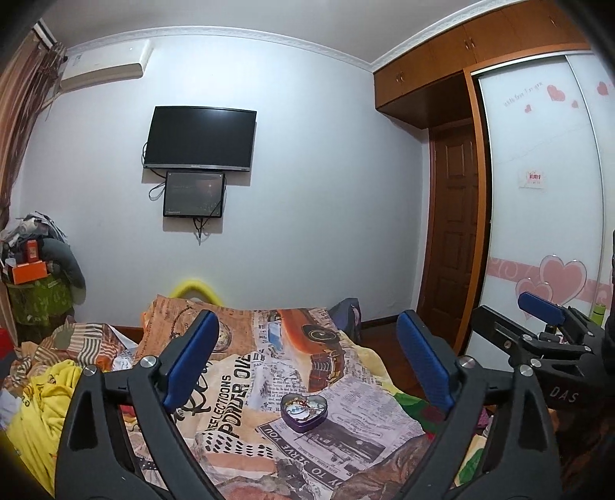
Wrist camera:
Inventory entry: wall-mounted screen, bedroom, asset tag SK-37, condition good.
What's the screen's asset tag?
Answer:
SK-37
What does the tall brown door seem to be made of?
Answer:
It seems to be made of wood.
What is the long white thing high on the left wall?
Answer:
It is an air conditioner unit.
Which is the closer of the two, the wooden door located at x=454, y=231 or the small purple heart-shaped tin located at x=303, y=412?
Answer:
The small purple heart-shaped tin sits closer.
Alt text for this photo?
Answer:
A gripper reaches over a bed with a printed cover in a bedroom with screens on the wall.
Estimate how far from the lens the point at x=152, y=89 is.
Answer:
It's roughly 112 centimetres from the lens.
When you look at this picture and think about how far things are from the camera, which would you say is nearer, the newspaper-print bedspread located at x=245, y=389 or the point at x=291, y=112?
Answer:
Should be the newspaper-print bedspread located at x=245, y=389.
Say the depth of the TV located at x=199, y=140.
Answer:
I'd say 128 centimetres.
